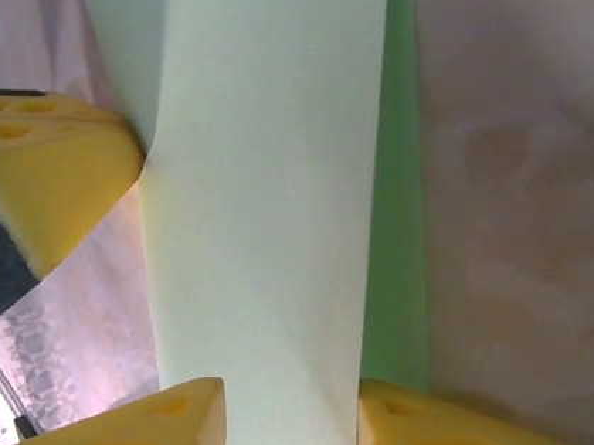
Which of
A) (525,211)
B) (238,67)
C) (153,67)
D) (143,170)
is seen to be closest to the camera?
(525,211)

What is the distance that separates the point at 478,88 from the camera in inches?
2.68

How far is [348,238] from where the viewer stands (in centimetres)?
9.4

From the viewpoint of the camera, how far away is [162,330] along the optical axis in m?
0.18

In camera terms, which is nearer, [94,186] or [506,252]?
[506,252]

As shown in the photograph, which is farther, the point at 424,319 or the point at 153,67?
the point at 153,67

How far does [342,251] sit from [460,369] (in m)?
0.03

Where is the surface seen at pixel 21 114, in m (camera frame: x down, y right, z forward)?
(-0.029, -0.074, 0.146)

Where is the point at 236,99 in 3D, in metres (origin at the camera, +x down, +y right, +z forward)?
(-0.024, -0.012, 0.108)

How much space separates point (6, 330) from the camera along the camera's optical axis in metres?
0.47

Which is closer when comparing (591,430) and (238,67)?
(591,430)

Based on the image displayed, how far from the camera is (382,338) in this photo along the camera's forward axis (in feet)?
0.31

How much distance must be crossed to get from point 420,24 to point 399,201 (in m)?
0.03

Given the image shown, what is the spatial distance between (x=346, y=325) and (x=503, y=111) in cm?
4.9

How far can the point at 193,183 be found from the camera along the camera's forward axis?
13.1 cm

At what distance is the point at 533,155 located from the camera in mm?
66

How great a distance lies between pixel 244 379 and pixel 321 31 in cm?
8.8

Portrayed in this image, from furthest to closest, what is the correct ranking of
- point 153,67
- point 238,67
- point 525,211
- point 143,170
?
point 143,170, point 153,67, point 238,67, point 525,211

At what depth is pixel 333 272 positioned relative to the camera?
0.10 metres

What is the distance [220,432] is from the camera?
91 millimetres

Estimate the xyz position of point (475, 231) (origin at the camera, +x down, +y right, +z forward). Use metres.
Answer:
(0.001, 0.024, 0.075)

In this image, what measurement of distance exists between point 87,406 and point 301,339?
0.23 m

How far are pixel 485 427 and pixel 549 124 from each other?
40 mm
